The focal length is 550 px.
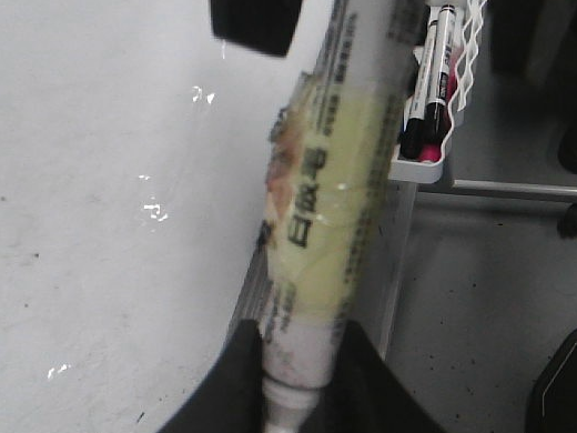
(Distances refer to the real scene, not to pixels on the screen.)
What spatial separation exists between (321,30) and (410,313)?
92.3 cm

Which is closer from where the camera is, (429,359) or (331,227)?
(331,227)

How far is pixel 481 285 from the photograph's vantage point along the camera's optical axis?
1119mm

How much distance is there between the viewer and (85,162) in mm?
215

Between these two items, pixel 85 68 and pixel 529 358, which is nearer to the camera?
pixel 85 68

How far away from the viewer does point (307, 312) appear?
0.336 feet

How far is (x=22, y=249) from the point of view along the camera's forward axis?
0.646ft

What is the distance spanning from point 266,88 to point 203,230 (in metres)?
0.081

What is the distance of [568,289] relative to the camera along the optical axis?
106.9cm

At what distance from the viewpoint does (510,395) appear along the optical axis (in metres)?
0.996

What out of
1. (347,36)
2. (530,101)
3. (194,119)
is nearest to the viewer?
(347,36)

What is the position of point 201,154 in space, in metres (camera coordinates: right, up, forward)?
(-0.038, 0.027, 0.240)

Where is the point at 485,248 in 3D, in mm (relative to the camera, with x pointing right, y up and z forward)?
(417, -67, 1156)

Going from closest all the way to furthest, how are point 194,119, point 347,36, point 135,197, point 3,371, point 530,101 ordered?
point 347,36 → point 3,371 → point 135,197 → point 194,119 → point 530,101

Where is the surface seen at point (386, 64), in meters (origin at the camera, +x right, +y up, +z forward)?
(0.017, 0.026, 0.094)

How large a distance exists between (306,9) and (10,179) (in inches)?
6.95

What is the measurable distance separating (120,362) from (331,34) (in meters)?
0.151

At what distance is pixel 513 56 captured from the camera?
136 mm

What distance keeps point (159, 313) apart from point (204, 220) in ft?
0.141

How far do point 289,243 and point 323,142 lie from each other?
2.0 centimetres

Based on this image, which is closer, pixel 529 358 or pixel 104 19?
pixel 104 19

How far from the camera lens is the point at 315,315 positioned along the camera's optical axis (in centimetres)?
10.2

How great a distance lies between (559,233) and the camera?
1.127 m
